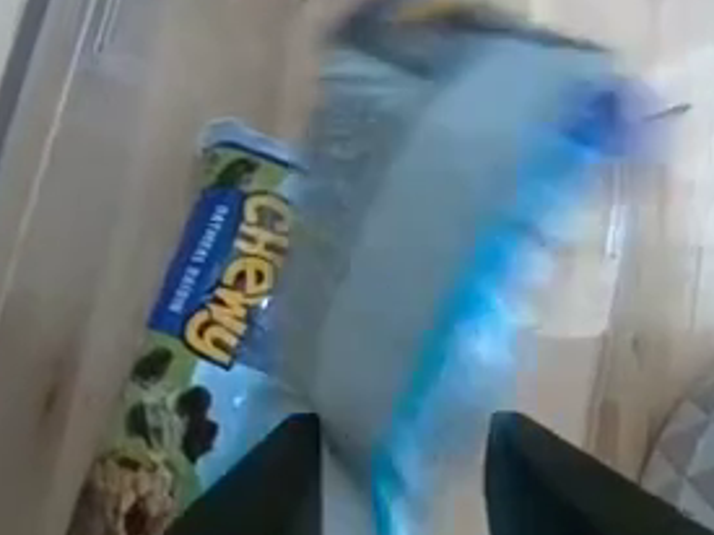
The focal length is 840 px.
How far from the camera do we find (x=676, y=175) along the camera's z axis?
0.245 m

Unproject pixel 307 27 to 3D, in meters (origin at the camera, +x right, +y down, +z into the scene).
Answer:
(-0.012, -0.055, 0.196)

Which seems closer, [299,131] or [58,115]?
[58,115]

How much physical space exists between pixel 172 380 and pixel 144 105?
0.202 ft

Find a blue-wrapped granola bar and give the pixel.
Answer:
(427, 276)

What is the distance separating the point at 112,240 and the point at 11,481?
51 mm

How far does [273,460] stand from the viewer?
0.287 feet

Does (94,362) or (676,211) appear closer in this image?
(94,362)

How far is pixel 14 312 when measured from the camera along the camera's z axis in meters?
0.161

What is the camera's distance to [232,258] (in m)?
0.155

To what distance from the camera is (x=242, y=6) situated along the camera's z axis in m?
0.189

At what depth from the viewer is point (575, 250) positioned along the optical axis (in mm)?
226

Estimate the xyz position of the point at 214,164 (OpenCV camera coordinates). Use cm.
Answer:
(-2.8, -2.0, 16.6)

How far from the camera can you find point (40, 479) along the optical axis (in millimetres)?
160

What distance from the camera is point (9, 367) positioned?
160mm

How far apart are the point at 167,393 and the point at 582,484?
8.8 cm

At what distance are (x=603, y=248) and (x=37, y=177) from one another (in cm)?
14.5
